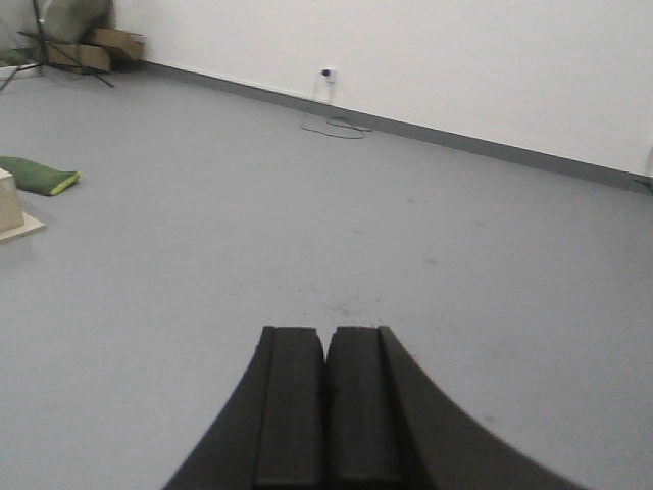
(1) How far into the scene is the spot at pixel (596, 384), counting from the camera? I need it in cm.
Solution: 158 cm
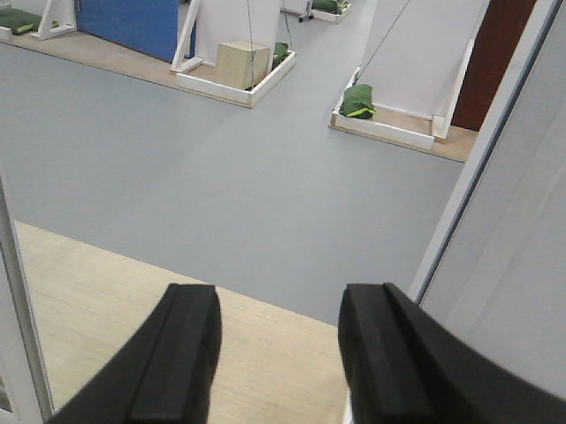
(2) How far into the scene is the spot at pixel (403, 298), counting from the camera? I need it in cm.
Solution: 11 cm
